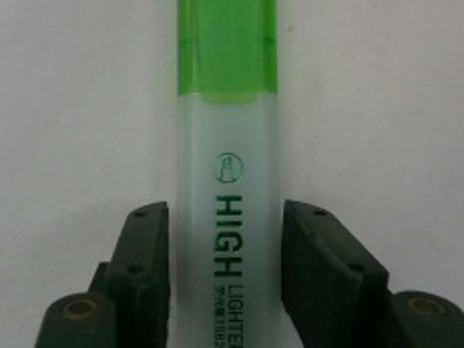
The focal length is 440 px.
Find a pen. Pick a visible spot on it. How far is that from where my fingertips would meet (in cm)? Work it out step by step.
Where the fingertips would meet: at (227, 236), depth ≈ 11.4 cm
Pen: at (227, 212), depth ≈ 10.2 cm
Ahead = object depth - fingertip depth = 10.2 - 11.4 = -1.2 cm
Right of the fingertips ≈ -0.1 cm
Down from the fingertips ≈ -0.6 cm
Distance = sqrt(ahead^2 + right^2 + down^2) = sqrt((-1.2)^2 + (-0.1)^2 + (-0.6)^2) = 1.3 cm
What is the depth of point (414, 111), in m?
0.113
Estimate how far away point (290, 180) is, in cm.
11.4
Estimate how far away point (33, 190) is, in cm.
11.7
